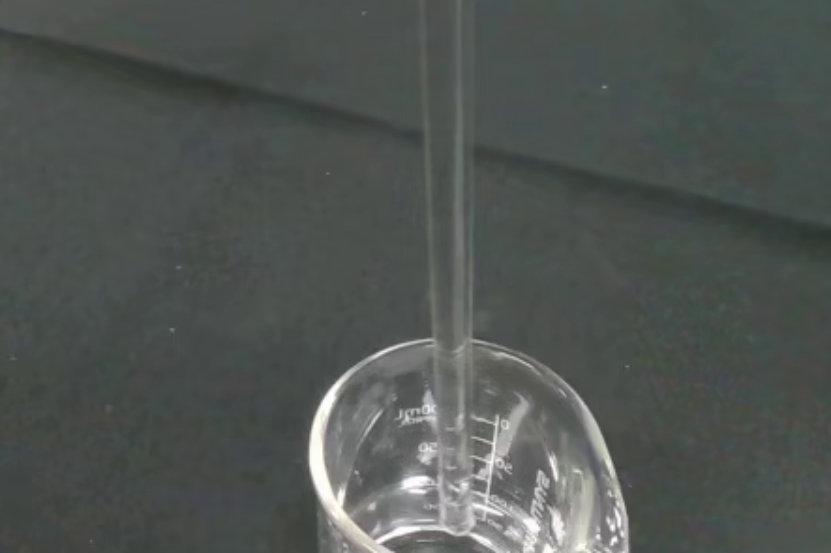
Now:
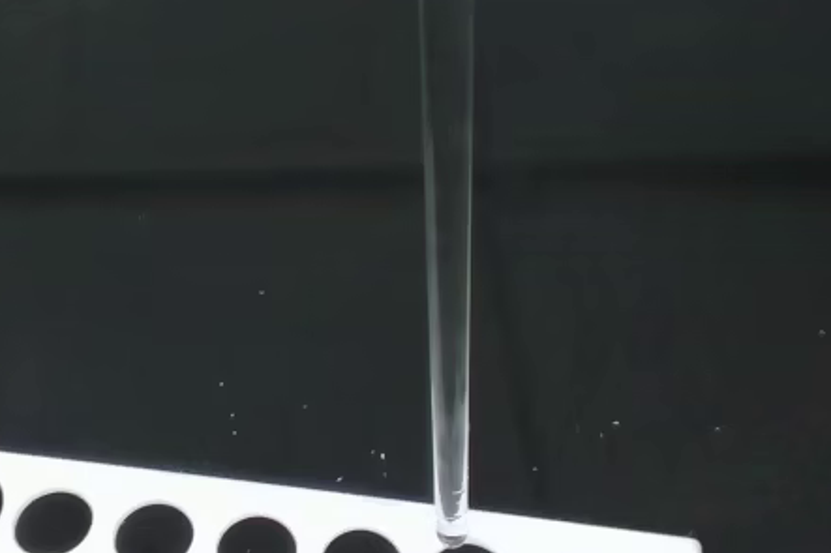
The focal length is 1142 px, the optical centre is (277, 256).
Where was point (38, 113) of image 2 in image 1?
[797, 145]
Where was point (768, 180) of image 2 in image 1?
out of view
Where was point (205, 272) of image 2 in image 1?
out of view
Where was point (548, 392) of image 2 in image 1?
out of view
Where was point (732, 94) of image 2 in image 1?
out of view
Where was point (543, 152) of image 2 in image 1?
out of view
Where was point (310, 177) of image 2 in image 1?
out of view
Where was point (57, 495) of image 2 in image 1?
out of view
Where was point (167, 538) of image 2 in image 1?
out of view
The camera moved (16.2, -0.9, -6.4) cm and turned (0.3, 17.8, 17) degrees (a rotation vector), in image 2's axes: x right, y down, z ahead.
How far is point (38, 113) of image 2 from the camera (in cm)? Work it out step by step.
Same point in image 1: (797, 145)
Lens distortion: small
Without the rotation = (797, 145) rotated by (-0.3, -17.8, -17) degrees = (367, 74)
Parallax in x = 367 - 38 = 329 px
Pixels from centre = 367 - 277 = 90 px
Depth = (focal length * move right - pixels from centre * move ahead) / parallax = (1142 * 16.2 - 90 * (-6.4)) / 329 = (18500.4 - (-576)) / 329 = 19076.4 / 329 = 58.0 cm
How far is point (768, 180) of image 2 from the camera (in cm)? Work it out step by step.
Same point in image 1: out of view, so can't triangulate
Depth ~ 54.2 cm
